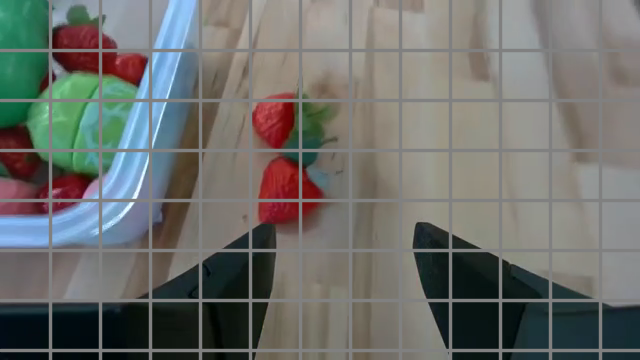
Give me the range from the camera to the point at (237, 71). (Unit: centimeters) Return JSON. {"result_cm": 21.5}
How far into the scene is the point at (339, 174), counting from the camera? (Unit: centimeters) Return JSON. {"result_cm": 18.8}
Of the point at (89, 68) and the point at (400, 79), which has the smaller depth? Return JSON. {"result": "point at (89, 68)"}
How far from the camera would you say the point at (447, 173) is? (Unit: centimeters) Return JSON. {"result_cm": 19.4}
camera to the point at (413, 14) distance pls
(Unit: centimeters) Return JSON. {"result_cm": 26.1}
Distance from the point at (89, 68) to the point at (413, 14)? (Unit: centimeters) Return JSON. {"result_cm": 23.1}
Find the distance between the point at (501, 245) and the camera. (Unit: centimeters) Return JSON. {"result_cm": 17.4}
